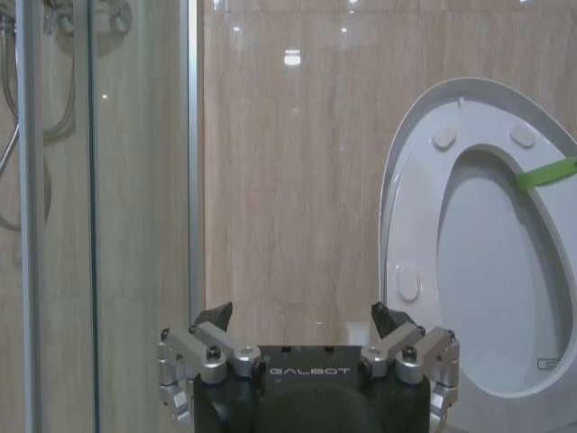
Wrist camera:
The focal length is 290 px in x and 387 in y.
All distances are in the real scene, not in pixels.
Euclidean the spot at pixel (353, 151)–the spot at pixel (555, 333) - 19.0in
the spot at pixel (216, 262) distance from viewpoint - 29.6in
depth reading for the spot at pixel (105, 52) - 16.7in
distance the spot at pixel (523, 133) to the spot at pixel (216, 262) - 26.4in
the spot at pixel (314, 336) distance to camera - 29.5in
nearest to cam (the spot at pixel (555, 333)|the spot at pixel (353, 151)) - the spot at pixel (555, 333)
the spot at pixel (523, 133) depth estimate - 19.8in
